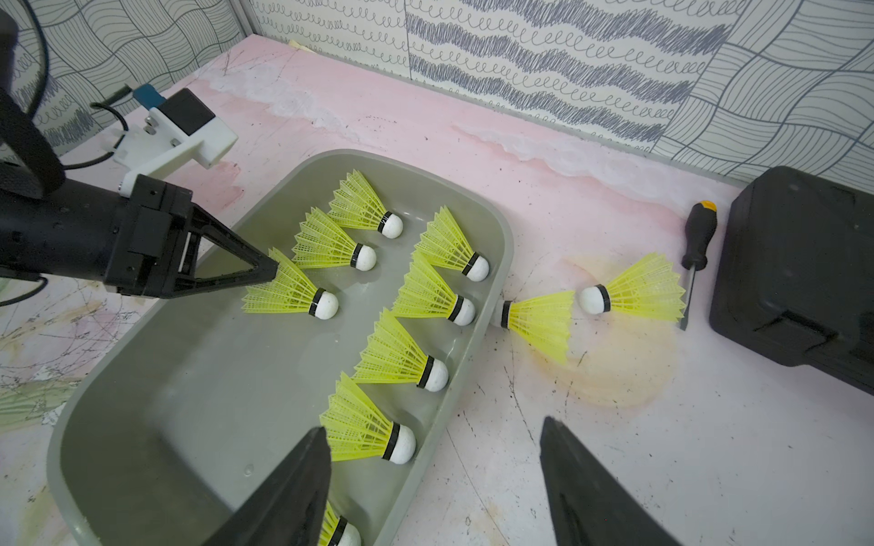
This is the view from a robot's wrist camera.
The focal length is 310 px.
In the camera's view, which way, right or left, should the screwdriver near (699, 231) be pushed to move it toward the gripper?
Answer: Left
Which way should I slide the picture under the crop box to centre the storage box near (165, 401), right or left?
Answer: Right
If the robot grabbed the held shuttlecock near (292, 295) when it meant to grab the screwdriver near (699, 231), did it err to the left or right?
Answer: Left
